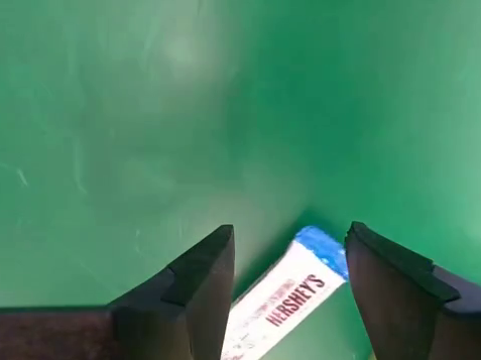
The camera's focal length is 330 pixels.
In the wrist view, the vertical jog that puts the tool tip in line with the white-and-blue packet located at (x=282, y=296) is 40mm down.
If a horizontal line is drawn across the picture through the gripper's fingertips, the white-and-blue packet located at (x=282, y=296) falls below it.
